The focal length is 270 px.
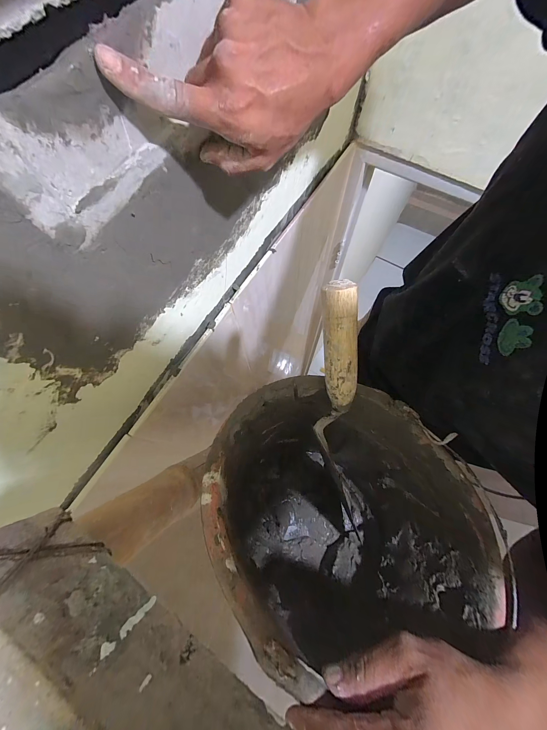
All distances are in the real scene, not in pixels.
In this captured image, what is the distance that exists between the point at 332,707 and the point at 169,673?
0.128 meters

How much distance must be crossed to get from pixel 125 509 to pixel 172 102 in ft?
1.053

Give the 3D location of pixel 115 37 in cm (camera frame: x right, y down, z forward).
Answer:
(-10.3, -21.4, 17.5)

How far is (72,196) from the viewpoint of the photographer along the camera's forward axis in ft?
0.635

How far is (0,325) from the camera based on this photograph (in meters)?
0.189

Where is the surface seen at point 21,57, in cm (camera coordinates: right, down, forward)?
(-17.0, -20.7, 18.1)

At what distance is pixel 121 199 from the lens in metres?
0.222

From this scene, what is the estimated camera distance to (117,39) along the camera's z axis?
0.577ft

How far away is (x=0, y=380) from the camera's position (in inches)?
8.10

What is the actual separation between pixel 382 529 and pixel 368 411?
177 millimetres

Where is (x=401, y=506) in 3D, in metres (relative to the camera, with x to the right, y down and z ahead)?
(0.164, 0.182, 0.343)

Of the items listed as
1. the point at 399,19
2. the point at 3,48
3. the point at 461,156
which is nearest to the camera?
the point at 3,48

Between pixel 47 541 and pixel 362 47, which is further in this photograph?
pixel 362 47

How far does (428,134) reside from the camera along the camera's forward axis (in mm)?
523

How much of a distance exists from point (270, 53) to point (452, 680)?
438mm

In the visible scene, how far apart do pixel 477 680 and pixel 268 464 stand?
0.977 ft

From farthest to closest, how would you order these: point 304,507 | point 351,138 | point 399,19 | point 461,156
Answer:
1. point 351,138
2. point 461,156
3. point 304,507
4. point 399,19

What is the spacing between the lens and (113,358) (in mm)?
300

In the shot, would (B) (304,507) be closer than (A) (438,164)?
Yes

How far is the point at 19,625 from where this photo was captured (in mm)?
107

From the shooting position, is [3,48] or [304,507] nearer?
[3,48]

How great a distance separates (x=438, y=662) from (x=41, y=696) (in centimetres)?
22.0

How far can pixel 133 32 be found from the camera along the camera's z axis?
0.593 ft
